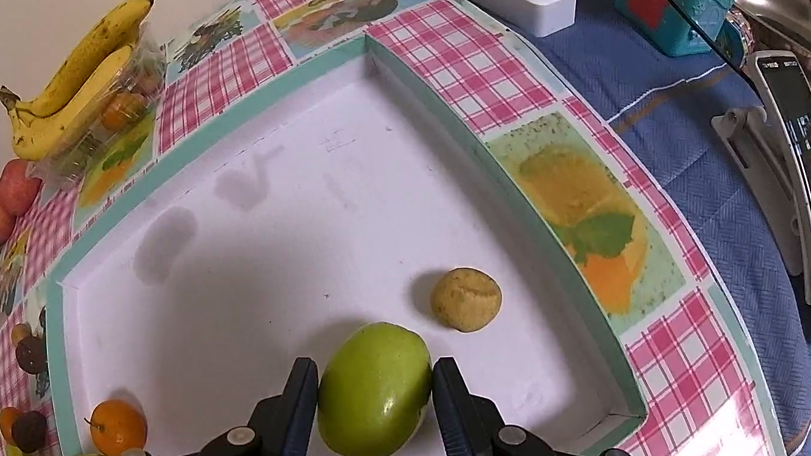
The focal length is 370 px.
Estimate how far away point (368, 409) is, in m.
0.107
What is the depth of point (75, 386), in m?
0.185
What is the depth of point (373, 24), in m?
0.214
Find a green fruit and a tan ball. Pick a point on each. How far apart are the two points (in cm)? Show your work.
Green fruit: pixel (374, 399), depth ≈ 10.8 cm
Tan ball: pixel (466, 298), depth ≈ 12.6 cm
Difference in the image plane ≈ 4.4 cm
Depth difference = 12.6 - 10.8 = 1.8 cm
Distance = √(difference in the image plane² + depth difference²) = √(4.4² + 1.8²) = 4.8 cm
